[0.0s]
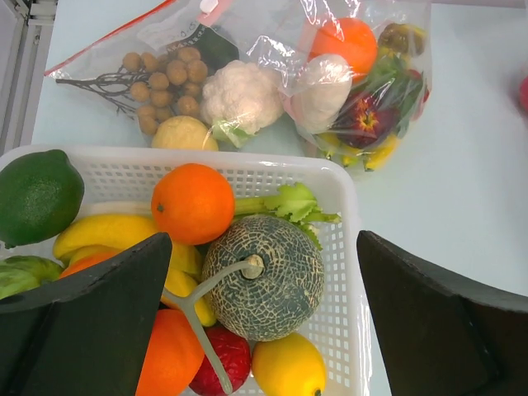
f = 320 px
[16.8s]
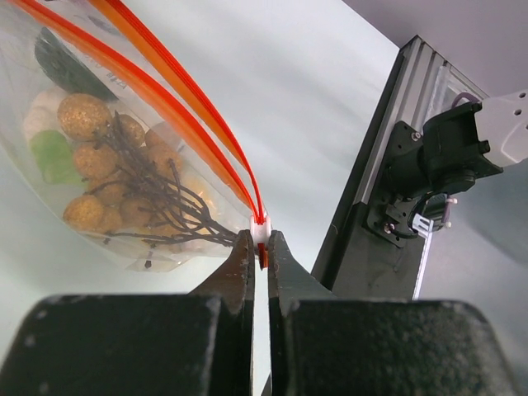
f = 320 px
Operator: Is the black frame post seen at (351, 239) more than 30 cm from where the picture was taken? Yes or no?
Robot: yes
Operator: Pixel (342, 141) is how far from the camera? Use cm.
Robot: 46.6 cm
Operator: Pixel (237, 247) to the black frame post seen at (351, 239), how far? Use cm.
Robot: 33.3 cm
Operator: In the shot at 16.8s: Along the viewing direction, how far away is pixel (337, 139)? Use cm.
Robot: 46.3 cm
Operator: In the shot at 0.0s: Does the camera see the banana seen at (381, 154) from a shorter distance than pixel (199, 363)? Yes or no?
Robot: no
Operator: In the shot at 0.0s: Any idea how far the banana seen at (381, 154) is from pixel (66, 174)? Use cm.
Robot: 33.3 cm
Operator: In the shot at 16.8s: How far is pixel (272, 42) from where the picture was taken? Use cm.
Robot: 46.4 cm
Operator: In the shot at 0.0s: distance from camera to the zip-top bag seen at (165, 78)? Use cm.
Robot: 37.9 cm
